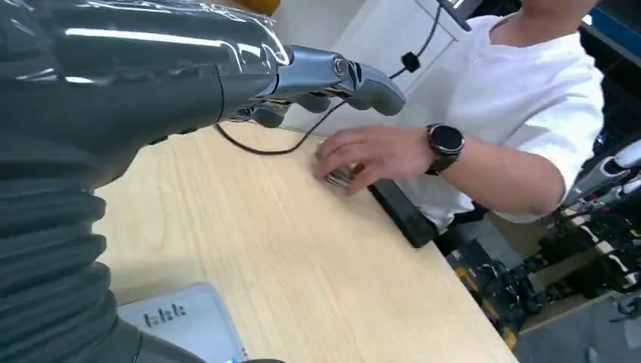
### i need the depth for the spot at 377,57
(Unit: centimeters) Digits only.
45.3

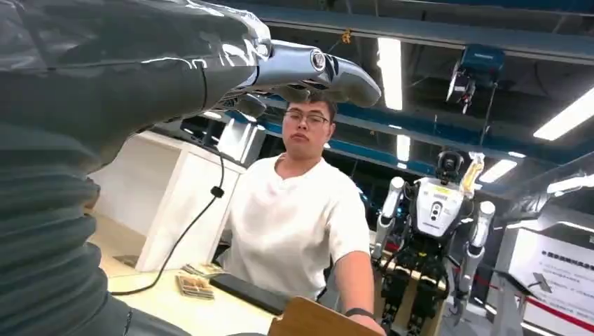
### i need the depth for the spot at 213,183
(Unit: centimeters) Digits only.
61.3

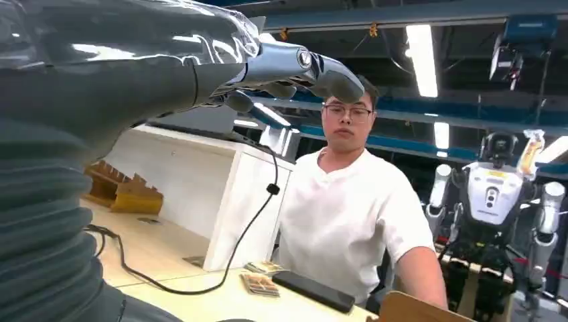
### i need the depth for the spot at 490,230
(Unit: centimeters) Digits only.
164.3

